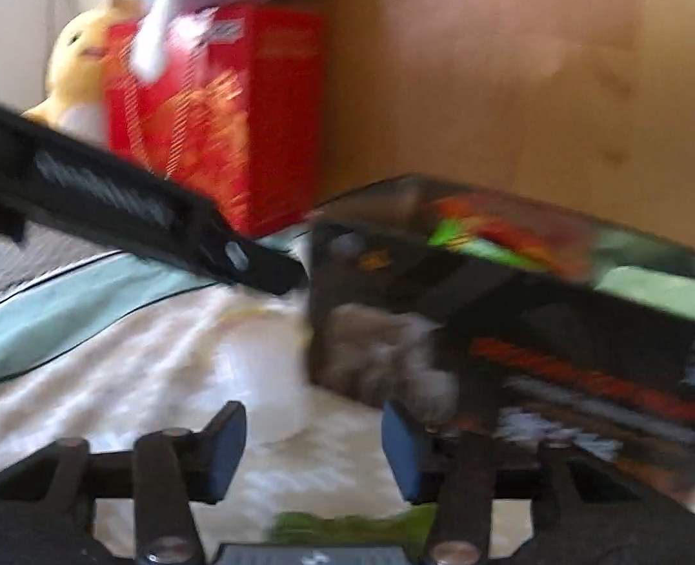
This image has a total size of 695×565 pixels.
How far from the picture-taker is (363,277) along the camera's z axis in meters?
0.19

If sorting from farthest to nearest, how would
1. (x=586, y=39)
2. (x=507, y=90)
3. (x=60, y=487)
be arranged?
(x=507, y=90) → (x=586, y=39) → (x=60, y=487)

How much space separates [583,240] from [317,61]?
27.4 cm

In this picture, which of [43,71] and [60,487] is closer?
[60,487]

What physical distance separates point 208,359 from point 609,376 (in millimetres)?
184

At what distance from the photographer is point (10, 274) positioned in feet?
0.93

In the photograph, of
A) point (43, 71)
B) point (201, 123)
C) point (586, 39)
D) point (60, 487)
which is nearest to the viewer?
point (60, 487)

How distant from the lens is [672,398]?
141 mm

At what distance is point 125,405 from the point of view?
0.20 m

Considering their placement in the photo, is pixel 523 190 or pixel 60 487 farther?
pixel 523 190

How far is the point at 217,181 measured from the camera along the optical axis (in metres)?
0.39

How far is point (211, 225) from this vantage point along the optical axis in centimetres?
13.8

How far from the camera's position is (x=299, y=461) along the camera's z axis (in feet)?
0.59

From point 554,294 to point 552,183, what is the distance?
0.22 meters

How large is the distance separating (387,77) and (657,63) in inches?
8.70

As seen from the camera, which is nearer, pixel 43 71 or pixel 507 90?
pixel 507 90

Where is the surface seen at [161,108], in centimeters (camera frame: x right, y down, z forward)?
(-16.5, -15.8, 39.0)

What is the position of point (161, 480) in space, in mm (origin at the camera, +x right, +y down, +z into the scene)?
(-31, 33, 71)

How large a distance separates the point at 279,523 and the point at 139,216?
0.366 feet

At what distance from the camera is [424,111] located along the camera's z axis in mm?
376

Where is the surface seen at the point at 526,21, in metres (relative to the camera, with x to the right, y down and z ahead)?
(0.133, -0.189, 0.295)

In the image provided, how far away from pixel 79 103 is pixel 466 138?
0.40m

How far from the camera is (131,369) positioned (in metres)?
0.22
